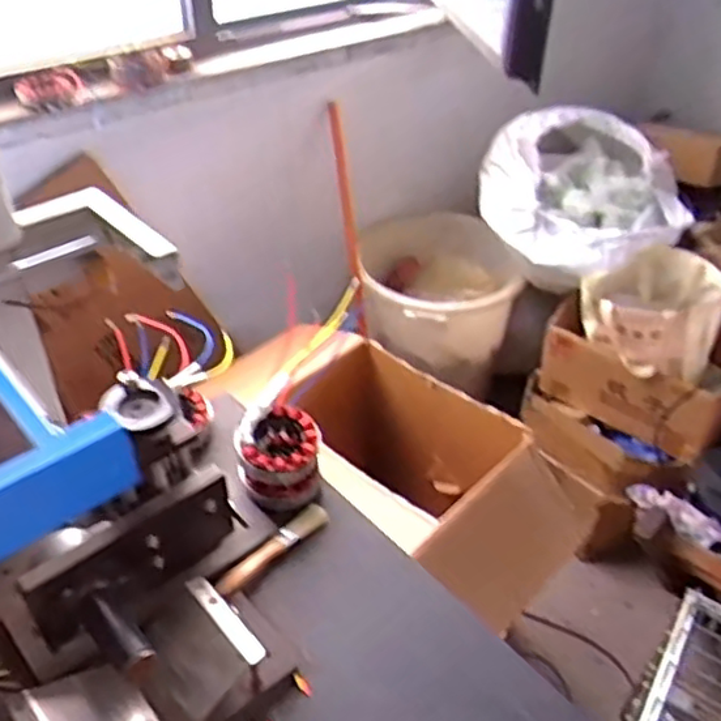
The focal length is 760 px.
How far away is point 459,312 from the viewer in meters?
1.624

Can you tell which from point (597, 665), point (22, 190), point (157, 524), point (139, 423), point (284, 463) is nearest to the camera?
point (139, 423)

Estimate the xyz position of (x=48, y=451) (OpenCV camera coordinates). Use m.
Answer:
(-0.166, 0.048, 0.406)

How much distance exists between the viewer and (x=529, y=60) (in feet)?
4.440

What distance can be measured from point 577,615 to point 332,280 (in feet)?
3.067

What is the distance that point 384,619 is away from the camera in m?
0.742

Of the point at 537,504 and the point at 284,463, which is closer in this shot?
the point at 284,463

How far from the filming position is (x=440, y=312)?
1.643m

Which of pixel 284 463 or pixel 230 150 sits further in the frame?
pixel 230 150

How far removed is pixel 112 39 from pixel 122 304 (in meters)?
0.548

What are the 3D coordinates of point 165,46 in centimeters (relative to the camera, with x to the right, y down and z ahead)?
(-36.2, -58.3, 141.5)

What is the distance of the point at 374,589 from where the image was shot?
0.768 m

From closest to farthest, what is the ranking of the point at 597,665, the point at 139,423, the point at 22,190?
the point at 139,423 < the point at 22,190 < the point at 597,665

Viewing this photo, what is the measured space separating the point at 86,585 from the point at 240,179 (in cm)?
111.3

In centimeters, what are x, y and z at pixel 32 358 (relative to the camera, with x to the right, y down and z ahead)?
(-32.7, -0.2, 75.9)

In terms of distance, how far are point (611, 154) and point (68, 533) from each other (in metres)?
1.417

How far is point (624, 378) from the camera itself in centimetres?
153.4

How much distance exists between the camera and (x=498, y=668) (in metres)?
0.691

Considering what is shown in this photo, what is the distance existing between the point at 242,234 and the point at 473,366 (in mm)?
614

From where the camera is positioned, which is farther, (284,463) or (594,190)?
(594,190)

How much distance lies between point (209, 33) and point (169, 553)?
1.145 m

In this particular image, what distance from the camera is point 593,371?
5.196 ft

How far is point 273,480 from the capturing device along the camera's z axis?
0.815m
